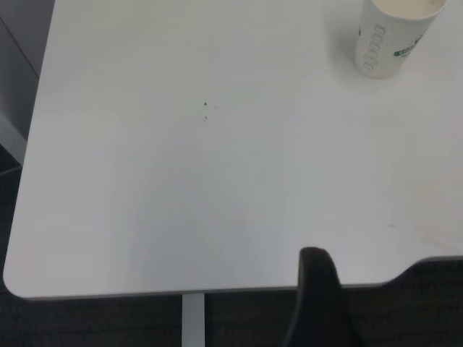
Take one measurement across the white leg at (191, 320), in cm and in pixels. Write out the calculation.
Actual size ≈ 6.3 cm
Edge pixels: (182, 320), (204, 320)
Size in the image = 204 - 182 = 22 px
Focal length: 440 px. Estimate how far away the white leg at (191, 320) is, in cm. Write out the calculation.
Distance from the camera = focal length · actual size / size in the image = 440 · 6.3 / 22 = 126.0 cm
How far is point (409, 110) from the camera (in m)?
0.554
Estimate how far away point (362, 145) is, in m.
0.536
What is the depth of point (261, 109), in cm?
56.4
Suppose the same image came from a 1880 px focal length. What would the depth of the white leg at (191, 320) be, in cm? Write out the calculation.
Distance from the camera = focal length · actual size / size in the image = 1880 · 6.3 / 22 = 538.4 cm
